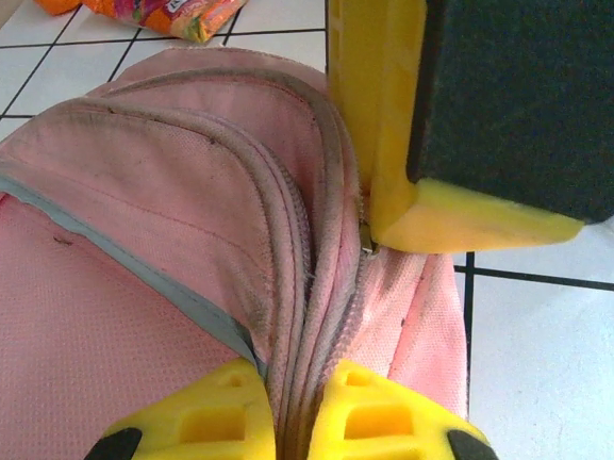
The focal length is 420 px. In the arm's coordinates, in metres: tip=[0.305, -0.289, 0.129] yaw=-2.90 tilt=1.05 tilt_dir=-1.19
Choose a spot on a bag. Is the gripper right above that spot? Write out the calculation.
Bag: at (159, 232)
Where the gripper would land: (277, 385)
Offset right in the picture ~ -0.051 m
Offset up in the picture ~ 0.063 m
Picture right, in the arm's axes = (cos(yaw), sin(yaw)) = (cos(-2.90), sin(-2.90)) = (-0.971, -0.239)
Picture up, in the arm's axes = (-sin(yaw), cos(yaw)) = (0.239, -0.971)
Move = offset right * picture right + offset up * picture up = -0.051 * (-0.971, -0.239) + 0.063 * (0.239, -0.971) = (0.065, -0.049) m
New position = tip + move = (0.305, -0.289) + (0.065, -0.049) = (0.370, -0.338) m
Length of the move = sqrt(0.065**2 + (-0.049)**2) = 0.081 m
Lined up (within 0.02 m)? 0.081 >= 0.02, so no
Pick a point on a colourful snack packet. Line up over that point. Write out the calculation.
Colourful snack packet: at (186, 6)
Where the gripper would land: (277, 385)
Offset right in the picture ~ -0.097 m
Offset up in the picture ~ 0.333 m
Picture right, in the arm's axes = (cos(yaw), sin(yaw)) = (cos(-2.90), sin(-2.90)) = (-0.971, -0.239)
Picture up, in the arm's axes = (-sin(yaw), cos(yaw)) = (0.239, -0.971)
Move = offset right * picture right + offset up * picture up = -0.097 * (-0.971, -0.239) + 0.333 * (0.239, -0.971) = (0.174, -0.300) m
New position = tip + move = (0.305, -0.289) + (0.174, -0.300) = (0.479, -0.589) m
Length of the move = sqrt(0.174**2 + (-0.300)**2) = 0.347 m
Lined up before moving (within 0.02 m)? 0.347 >= 0.02, so no
